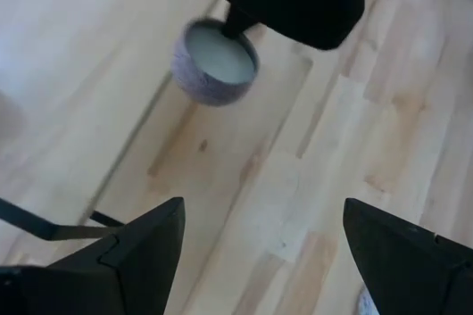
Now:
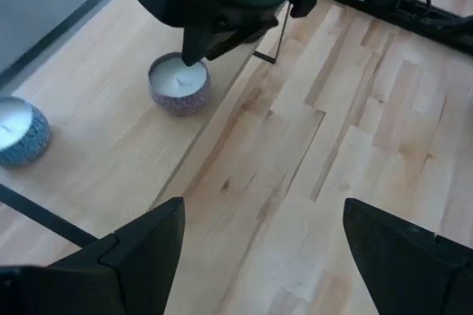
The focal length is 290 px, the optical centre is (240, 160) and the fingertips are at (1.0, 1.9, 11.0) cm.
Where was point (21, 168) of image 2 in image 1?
out of view
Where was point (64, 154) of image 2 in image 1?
out of view
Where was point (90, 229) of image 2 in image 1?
[34, 208]
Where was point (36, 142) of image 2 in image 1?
out of view
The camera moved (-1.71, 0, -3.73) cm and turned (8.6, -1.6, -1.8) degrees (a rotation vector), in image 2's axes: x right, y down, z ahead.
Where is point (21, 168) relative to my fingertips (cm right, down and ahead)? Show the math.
Same point in image 1: out of view, so can't triangulate
Depth by eye ≈ 26.8 cm
Right of the camera ≈ -20.5 cm
Down from the camera ≈ 0.7 cm
Offset = (right, down, depth) - fingertips = (-20.5, 0.7, 26.8) - (1.0, 1.9, 11.0) = (-21.5, -1.2, 15.8) cm
Would closing now pinch that exact spot? no
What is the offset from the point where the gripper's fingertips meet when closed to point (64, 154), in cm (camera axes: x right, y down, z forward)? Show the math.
Same point in image 1: out of view, so can't triangulate
Depth by eye ≈ 27.8 cm
Right of the camera = (x - centre x) × depth / focal length = (64 - 240) × 27.8 / 290 = -16.9 cm
Down from the camera = (y - centre y) × depth / focal length = (154 - 160) × 27.8 / 290 = -0.6 cm
Offset = (right, down, depth) - fingertips = (-16.9, -0.6, 27.8) - (1.0, 1.9, 11.0) = (-17.9, -2.5, 16.8) cm
Would closing now pinch that exact spot? no
